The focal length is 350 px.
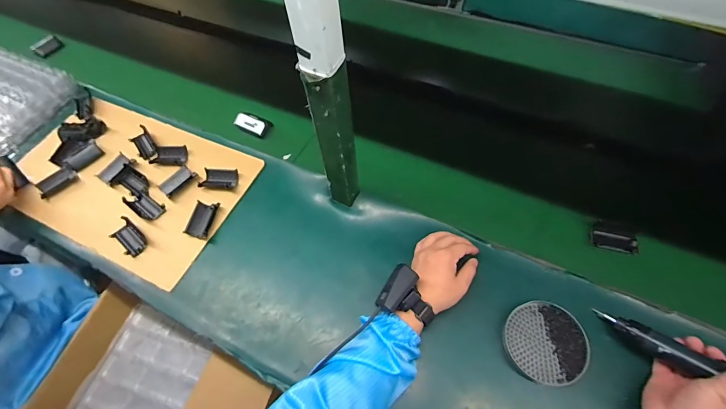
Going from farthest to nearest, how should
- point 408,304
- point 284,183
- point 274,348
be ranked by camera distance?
point 284,183, point 274,348, point 408,304

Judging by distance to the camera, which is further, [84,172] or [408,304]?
[84,172]

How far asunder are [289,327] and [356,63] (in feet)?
2.10

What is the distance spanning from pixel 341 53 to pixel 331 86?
1.51 inches

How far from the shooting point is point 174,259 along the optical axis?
0.62m

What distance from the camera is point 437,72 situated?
842 millimetres

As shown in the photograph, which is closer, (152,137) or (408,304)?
(408,304)

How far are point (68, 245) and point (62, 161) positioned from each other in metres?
0.20

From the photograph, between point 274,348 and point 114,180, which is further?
point 114,180

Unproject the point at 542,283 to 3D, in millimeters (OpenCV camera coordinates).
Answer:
(289, 128, 562)

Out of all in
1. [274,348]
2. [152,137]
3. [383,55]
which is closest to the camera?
[274,348]

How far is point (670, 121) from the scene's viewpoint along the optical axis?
0.77 meters

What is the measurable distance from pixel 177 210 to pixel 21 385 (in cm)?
49.5

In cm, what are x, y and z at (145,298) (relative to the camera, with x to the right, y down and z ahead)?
(-36.6, 15.9, 58.8)

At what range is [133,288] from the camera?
1.952ft

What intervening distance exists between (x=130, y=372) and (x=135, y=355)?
1.50 inches

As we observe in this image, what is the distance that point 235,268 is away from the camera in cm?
62.3

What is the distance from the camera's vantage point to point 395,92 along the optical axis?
35.17 inches

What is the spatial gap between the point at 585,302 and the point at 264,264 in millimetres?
530

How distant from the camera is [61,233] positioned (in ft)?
2.15

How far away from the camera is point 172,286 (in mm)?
598

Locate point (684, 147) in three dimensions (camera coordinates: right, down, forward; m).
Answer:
(0.711, -0.125, 0.771)

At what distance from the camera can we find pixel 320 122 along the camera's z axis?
474mm
